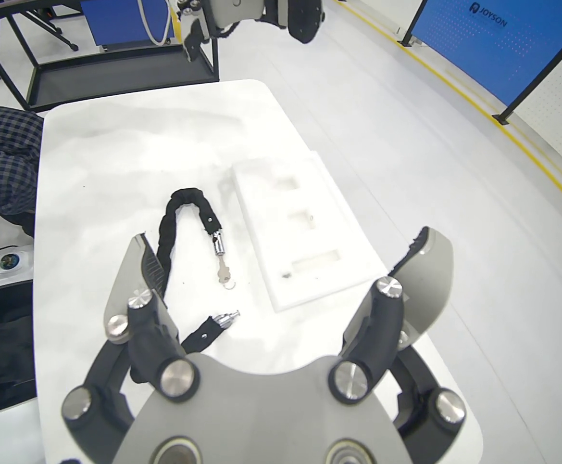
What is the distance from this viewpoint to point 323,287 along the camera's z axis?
39.4cm

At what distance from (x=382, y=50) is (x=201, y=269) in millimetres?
2937

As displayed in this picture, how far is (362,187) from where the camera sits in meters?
1.36

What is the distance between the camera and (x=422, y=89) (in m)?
2.00

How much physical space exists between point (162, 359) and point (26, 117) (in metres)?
0.94

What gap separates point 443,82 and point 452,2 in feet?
2.30

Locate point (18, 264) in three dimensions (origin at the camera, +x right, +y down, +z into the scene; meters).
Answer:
(-0.696, 0.089, 0.542)

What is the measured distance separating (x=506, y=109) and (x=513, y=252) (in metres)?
1.53

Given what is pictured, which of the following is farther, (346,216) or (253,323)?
(346,216)

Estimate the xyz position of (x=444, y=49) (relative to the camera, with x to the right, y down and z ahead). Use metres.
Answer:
(1.647, -1.821, 2.114)

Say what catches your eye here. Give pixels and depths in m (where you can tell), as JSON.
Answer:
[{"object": "key", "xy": [223, 275], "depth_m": 0.406}, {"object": "chain lock", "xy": [185, 199]}]

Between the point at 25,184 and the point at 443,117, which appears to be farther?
the point at 443,117

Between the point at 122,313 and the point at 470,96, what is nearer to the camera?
the point at 122,313

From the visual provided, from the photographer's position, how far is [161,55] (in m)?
1.04

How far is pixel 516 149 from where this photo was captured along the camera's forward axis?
184.3cm

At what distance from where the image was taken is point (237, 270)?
0.42 metres

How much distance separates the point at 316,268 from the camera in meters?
0.41

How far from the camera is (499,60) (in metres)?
1.80
